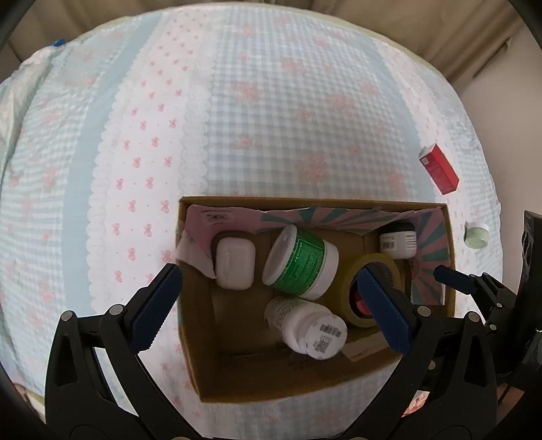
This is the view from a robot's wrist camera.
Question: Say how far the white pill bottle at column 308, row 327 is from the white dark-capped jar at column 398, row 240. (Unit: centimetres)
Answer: Approximately 17.1 centimetres

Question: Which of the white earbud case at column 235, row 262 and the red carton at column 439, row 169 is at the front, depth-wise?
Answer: The white earbud case

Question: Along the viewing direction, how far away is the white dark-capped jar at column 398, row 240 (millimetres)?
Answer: Approximately 227 millimetres

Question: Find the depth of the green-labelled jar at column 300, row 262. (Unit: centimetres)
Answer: Approximately 17.6 centimetres

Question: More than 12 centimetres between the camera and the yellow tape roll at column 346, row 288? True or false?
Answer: True

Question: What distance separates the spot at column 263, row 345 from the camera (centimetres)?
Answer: Approximately 20.7 centimetres

